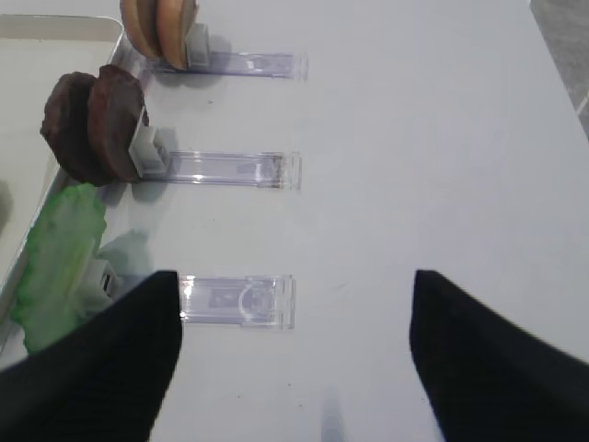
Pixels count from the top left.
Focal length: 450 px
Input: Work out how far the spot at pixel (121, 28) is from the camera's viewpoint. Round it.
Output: 49cm
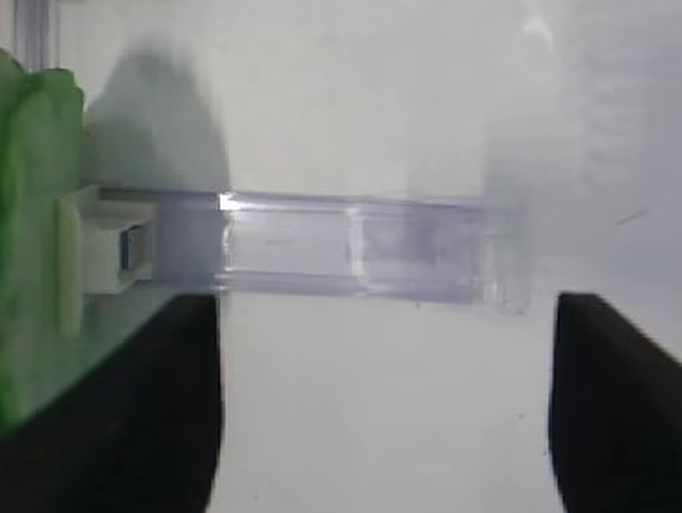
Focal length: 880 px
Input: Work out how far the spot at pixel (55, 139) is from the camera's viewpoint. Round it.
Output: 25cm
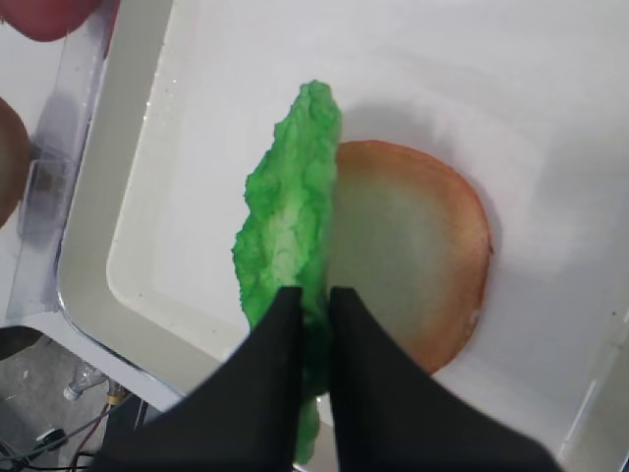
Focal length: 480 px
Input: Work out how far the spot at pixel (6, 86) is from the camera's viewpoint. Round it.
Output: 29cm
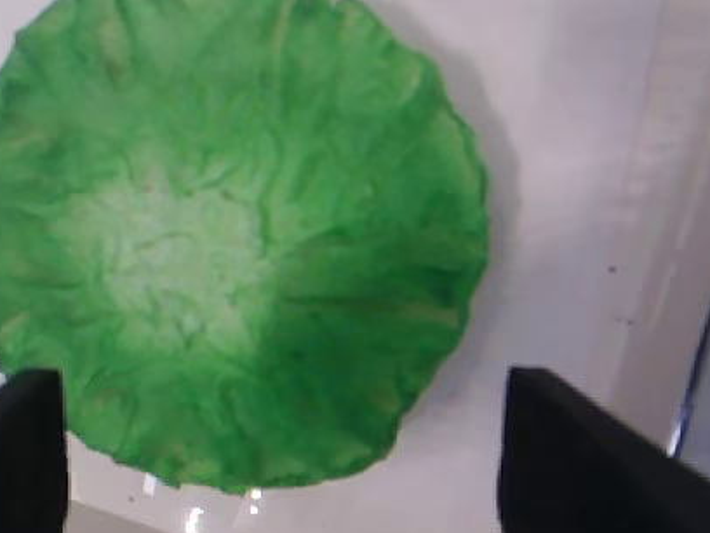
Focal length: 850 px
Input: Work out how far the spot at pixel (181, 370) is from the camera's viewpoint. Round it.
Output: 19cm
